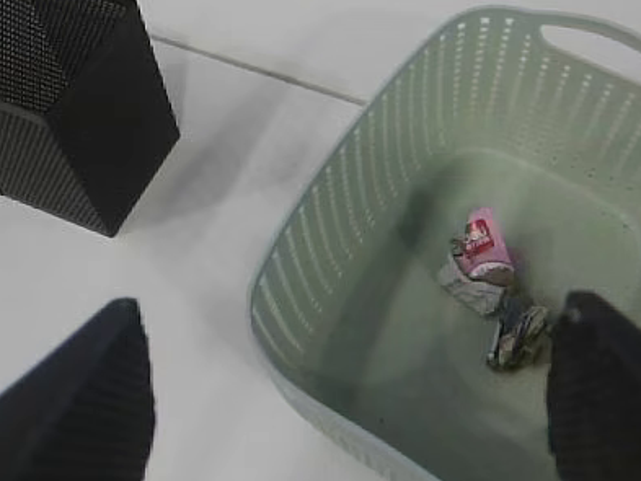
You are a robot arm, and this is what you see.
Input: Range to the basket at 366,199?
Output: 0.386 metres
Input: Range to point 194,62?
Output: 0.475 metres
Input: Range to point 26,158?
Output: 0.376 metres
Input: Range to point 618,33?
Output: 0.344 metres
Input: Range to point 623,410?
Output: 0.093 metres
